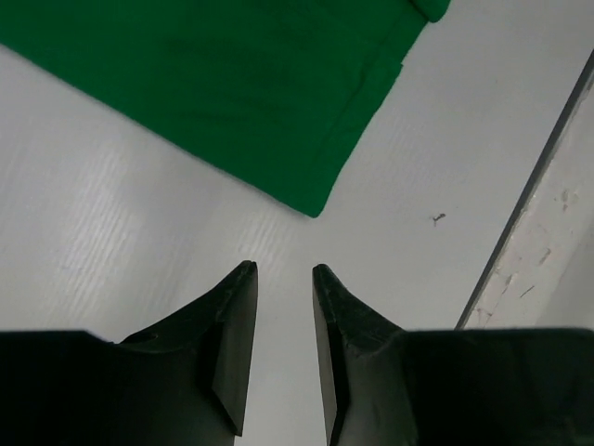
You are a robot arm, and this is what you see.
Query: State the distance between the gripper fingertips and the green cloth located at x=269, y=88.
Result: roughly 12.9 centimetres
